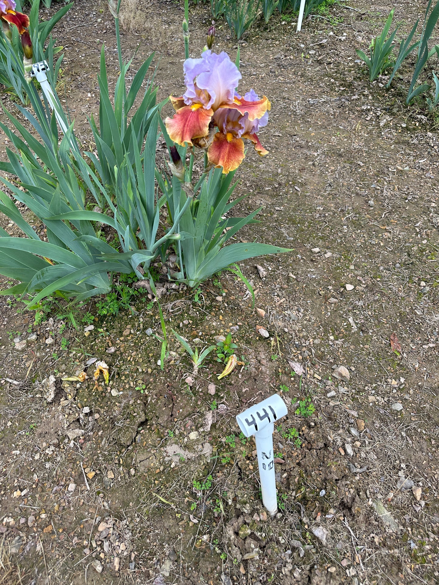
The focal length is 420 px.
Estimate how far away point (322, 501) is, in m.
0.725
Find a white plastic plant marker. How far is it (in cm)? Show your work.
Location: (264, 442)
Endpoints: (262, 401), (271, 515)
Size in pixels = √((271 - 262)² + (515 - 401)²) = 114 px
Actual size ≈ 14.4 cm
Distance from the camera = focal length · actual size / size in pixels = 420 · 14.4 / 114 = 53.1 cm
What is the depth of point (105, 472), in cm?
75.8
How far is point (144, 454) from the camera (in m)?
0.768
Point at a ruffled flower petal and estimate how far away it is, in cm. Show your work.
Location: (210, 79)
Endpoints: (184, 100), (231, 62)
Size in pixels = √((231 - 184)² + (100 - 62)²) = 60 px
Actual size ≈ 7.9 cm
Distance from the camera = focal length · actual size / size in pixels = 420 · 7.9 / 60 = 55.3 cm
